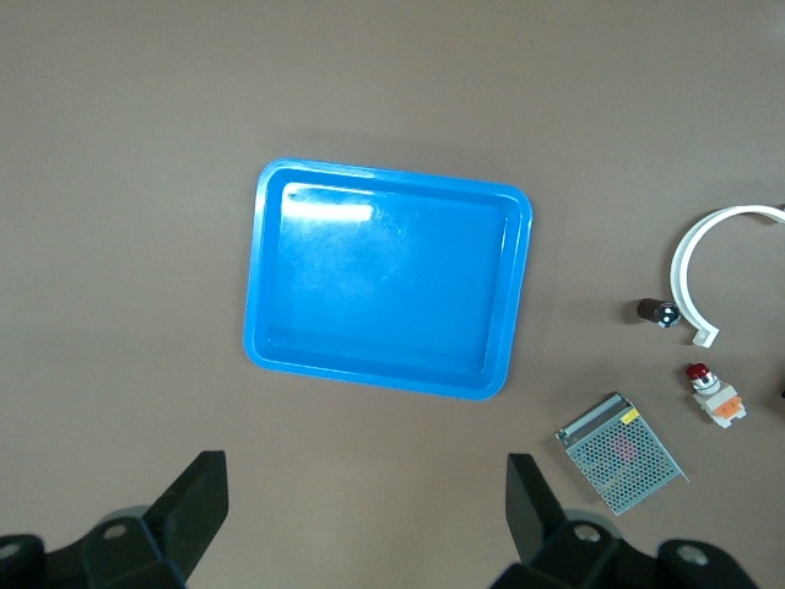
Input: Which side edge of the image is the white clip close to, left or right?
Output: Right
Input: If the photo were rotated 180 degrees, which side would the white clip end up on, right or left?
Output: Left
